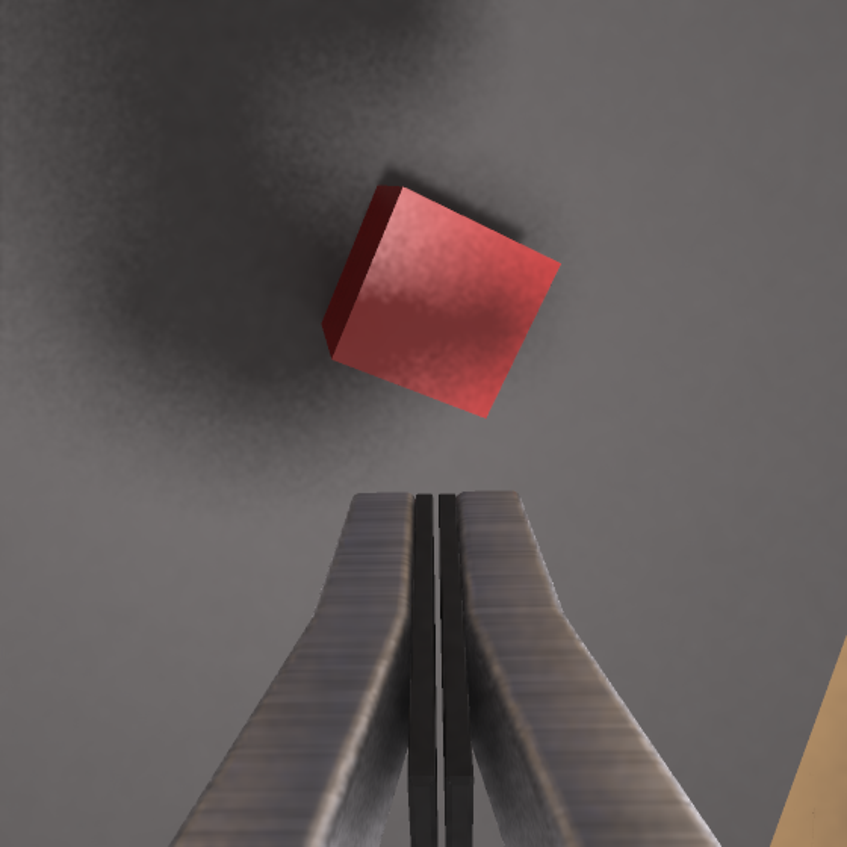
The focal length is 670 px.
To aim the arm at the surface at (735, 165), jog it 113 millimetres to the right and 26 millimetres up.
Comparing the block near (434, 300) with the surface at (613, 189), the fingertips are nearer to the block near (434, 300).
The remaining forward travel before the fingers are even with the surface at (735, 165) is 193 millimetres.
With respect to the fingers, the surface at (2, 555) is located on the left.
Seen from the wrist camera, the surface at (2, 555) sits off the gripper axis vertically, at 99 millimetres down.
